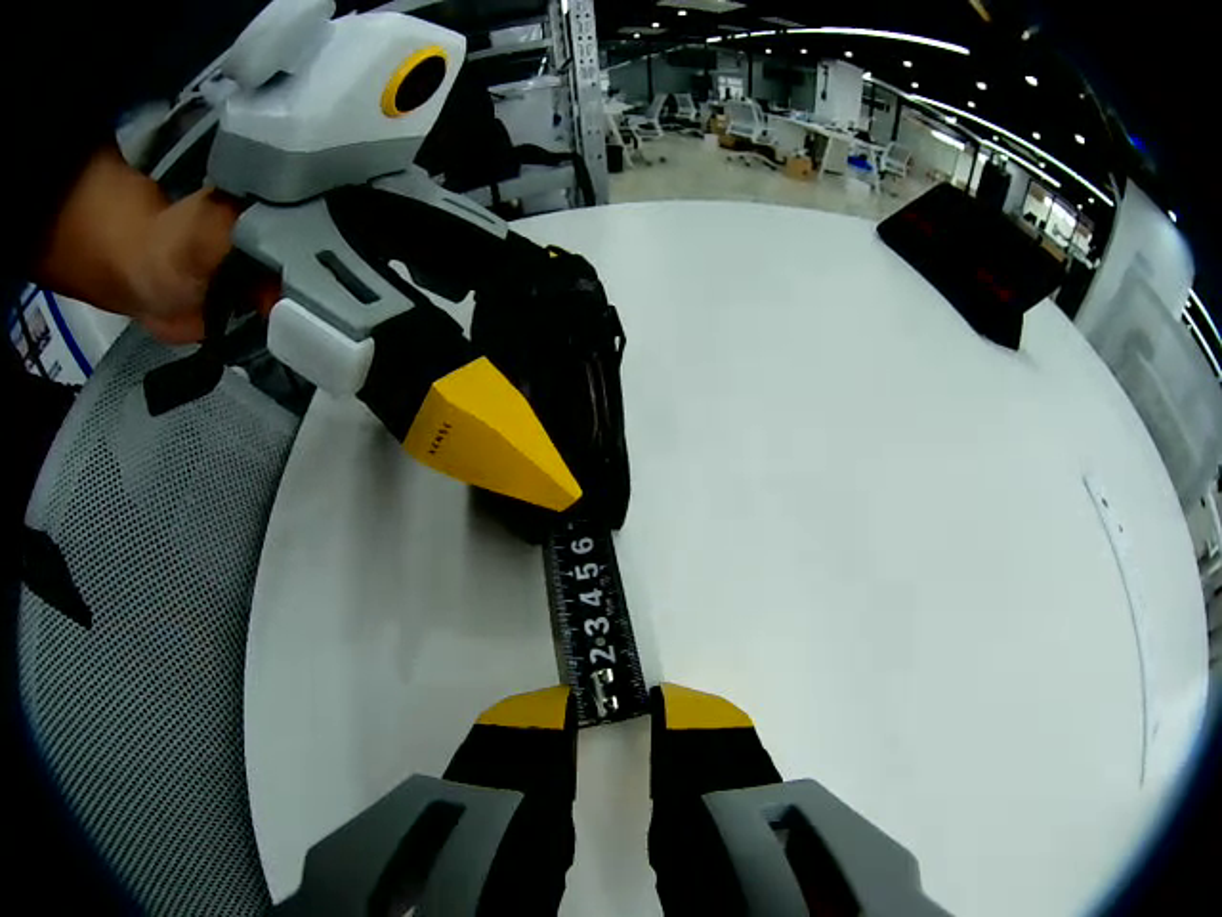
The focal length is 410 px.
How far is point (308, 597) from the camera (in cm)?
15.2
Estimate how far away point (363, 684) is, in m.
0.130
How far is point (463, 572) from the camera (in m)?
0.158
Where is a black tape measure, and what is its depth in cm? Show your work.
Position in the image: (592, 625)
Edge pixels: (554, 630), (626, 613)
Span in pixels = sqrt((626 - 554)^2 + (630 - 613)^2) = 74 px
Actual span: about 2.4 cm
Distance = focal length * actual span / span in pixels = 410 * 2.4 / 74 = 13.3 cm
